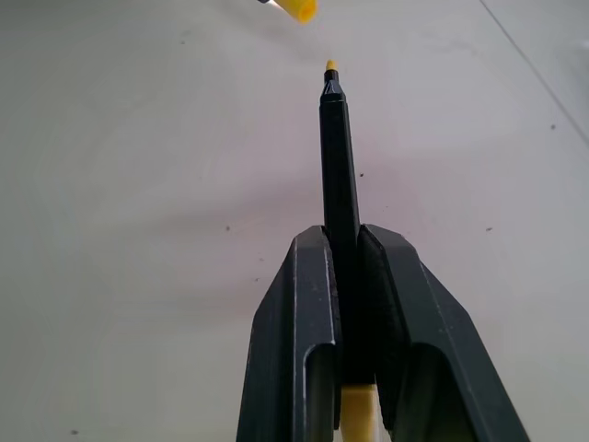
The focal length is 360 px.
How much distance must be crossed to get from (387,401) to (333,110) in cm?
7.7

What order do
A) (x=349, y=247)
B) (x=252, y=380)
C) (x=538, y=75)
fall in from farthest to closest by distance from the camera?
(x=538, y=75) > (x=349, y=247) > (x=252, y=380)

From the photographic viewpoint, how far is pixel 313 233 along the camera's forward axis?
0.09 metres

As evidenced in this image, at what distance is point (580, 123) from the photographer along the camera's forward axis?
0.28 m

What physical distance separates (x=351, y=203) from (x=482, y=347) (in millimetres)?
47

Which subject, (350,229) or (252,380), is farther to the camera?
(350,229)

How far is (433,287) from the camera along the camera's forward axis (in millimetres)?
67

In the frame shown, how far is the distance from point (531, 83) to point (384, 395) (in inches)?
12.45

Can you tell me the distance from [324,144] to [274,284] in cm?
4.9

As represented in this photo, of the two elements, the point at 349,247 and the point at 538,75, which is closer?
the point at 349,247

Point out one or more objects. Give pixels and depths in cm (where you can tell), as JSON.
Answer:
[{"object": "cap", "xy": [296, 8]}, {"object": "marker", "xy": [338, 157], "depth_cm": 10.2}]

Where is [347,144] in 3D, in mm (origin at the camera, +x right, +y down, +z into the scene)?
(16, -22, 104)

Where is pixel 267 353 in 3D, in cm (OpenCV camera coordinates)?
(-0.4, 2.2, 6.0)

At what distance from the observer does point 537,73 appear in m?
0.30

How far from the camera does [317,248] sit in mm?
78

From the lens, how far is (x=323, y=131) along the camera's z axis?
10.5 centimetres

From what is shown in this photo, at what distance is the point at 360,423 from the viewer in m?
0.08

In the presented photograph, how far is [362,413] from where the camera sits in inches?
3.00
